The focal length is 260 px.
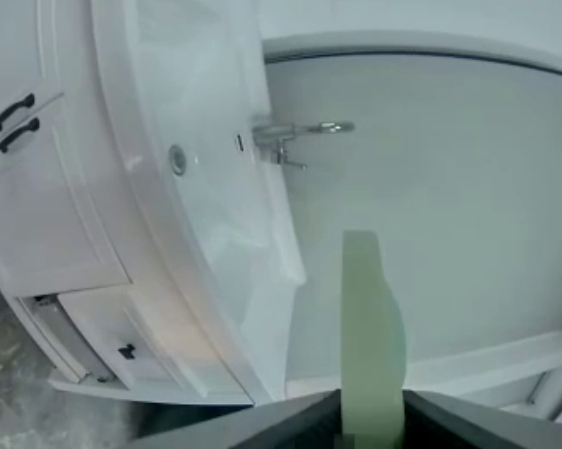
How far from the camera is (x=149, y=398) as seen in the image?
54.6 cm

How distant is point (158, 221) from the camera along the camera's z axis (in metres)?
0.336

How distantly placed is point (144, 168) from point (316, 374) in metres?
1.386

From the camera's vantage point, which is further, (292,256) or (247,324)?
(292,256)

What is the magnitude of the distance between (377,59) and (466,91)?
0.330 meters

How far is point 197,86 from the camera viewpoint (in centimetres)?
60.9

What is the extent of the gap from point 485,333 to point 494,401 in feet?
3.300

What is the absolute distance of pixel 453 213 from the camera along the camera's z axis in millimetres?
864

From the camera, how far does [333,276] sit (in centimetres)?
105.1

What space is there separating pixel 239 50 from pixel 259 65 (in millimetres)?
67

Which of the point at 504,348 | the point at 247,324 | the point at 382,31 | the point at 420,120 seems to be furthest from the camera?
the point at 504,348

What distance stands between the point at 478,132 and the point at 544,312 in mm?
1216

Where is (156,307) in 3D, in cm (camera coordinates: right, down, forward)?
(-20.3, 12.4, 41.0)

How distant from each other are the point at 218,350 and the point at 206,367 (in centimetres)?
6.9

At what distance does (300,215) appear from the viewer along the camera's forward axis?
0.973 meters

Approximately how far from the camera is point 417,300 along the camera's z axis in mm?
1039

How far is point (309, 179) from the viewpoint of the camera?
36.21 inches

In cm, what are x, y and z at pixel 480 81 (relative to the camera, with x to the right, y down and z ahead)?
(63.9, -54.1, 68.1)

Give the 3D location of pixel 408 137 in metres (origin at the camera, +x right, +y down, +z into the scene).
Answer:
(0.416, -0.314, 0.806)

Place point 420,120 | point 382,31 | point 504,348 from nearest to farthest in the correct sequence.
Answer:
point 382,31 < point 420,120 < point 504,348

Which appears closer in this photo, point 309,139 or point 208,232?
point 208,232

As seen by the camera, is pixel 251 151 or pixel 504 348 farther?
pixel 504 348

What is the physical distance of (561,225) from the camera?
29.87 inches
